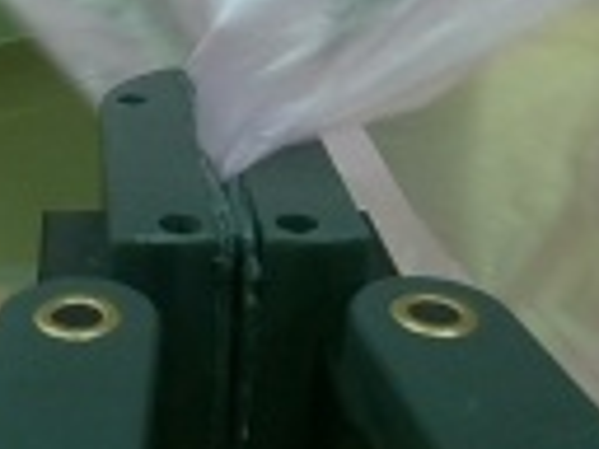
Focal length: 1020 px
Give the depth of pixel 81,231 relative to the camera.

3.8 inches

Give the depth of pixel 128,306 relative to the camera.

3.0 inches

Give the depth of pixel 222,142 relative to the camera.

3.9 inches

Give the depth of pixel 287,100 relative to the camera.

4.0 inches

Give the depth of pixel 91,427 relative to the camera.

2.5 inches

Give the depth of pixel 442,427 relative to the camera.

2.6 inches

